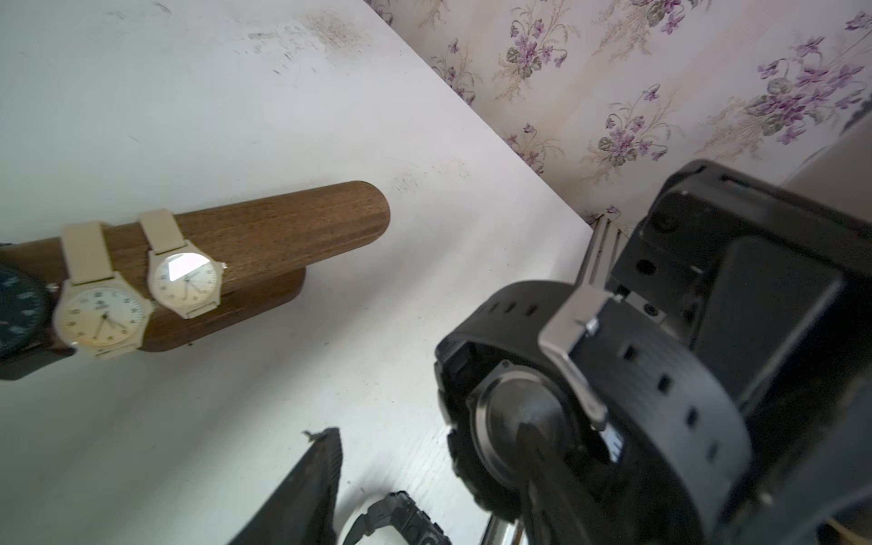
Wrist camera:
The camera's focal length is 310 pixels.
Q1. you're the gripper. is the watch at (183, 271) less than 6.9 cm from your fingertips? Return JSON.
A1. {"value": false}

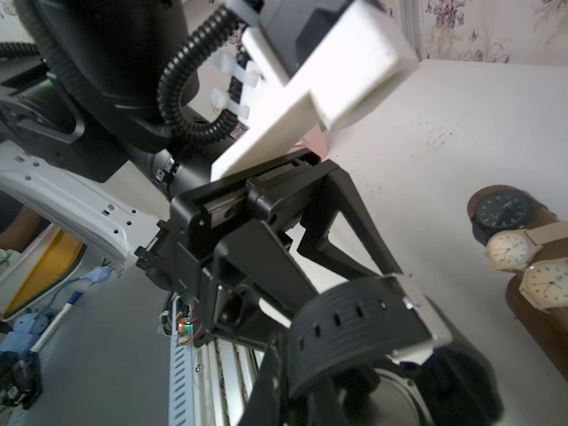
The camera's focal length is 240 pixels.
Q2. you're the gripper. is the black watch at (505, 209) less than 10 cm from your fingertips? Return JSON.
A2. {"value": false}

